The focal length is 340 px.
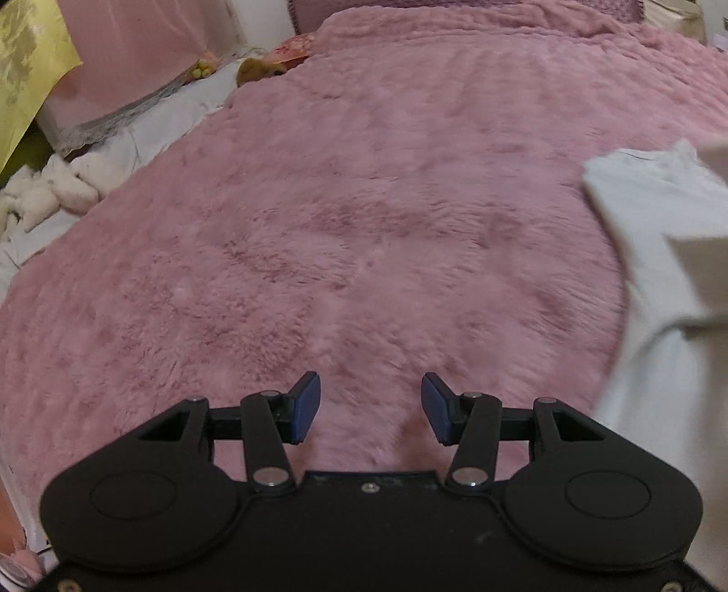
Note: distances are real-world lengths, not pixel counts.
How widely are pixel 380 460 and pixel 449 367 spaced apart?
0.222ft

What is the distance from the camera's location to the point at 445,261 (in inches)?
9.85

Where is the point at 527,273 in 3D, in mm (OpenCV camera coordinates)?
(110, -17, 225)

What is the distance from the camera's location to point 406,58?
742 millimetres

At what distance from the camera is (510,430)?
94 millimetres

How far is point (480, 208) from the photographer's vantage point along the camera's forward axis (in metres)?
0.276

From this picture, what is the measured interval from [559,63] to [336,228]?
2.389ft

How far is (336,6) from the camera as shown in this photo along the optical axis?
4.530ft

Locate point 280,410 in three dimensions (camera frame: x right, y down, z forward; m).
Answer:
(-0.030, 0.037, 0.105)

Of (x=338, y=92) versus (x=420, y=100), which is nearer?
(x=420, y=100)

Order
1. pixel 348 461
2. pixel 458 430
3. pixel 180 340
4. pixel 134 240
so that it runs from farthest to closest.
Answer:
1. pixel 134 240
2. pixel 180 340
3. pixel 348 461
4. pixel 458 430

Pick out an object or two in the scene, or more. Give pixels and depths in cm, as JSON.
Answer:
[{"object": "pink blanket", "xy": [364, 205], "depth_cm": 31.6}]

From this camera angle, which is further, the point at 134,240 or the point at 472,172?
the point at 134,240

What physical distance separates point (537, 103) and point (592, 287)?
14.76 inches

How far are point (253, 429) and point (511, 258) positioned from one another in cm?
21.5

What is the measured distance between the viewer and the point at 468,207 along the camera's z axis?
28.1cm

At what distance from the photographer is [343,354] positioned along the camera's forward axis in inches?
8.63

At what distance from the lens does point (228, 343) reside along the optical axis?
0.810ft
